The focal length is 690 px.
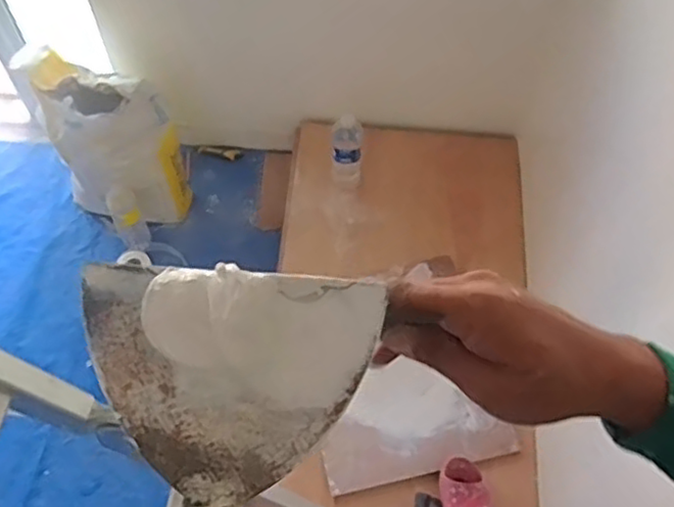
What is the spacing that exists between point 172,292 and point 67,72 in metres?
1.55

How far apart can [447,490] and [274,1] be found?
4.084ft

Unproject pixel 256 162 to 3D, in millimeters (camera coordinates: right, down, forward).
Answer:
(-246, -280, 2101)

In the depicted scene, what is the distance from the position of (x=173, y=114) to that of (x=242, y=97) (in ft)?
0.70

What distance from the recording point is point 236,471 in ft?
1.04

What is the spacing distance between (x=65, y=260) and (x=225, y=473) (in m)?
1.68

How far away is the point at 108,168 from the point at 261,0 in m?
0.58

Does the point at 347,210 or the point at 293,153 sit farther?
the point at 293,153

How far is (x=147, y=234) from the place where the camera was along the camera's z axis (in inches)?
74.07

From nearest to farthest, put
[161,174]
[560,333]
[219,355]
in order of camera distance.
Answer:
[219,355], [560,333], [161,174]

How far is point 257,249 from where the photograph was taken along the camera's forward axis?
2.01 m

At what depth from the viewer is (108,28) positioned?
5.923 ft

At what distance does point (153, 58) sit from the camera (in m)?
1.87

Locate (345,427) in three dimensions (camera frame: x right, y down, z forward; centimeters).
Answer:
(1.9, 37.6, 147.5)

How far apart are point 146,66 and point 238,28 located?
11.08 inches

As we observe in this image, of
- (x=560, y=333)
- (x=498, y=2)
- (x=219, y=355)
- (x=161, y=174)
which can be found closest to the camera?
(x=219, y=355)

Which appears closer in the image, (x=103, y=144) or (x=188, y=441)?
(x=188, y=441)

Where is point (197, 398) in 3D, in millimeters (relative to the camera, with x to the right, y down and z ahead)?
(-65, 68, 320)

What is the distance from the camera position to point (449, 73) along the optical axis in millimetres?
1806

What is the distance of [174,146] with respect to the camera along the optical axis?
1.80 meters

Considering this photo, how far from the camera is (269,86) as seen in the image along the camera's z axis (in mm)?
1956

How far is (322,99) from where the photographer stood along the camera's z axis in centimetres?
196.7

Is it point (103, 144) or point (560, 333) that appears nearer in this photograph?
point (560, 333)
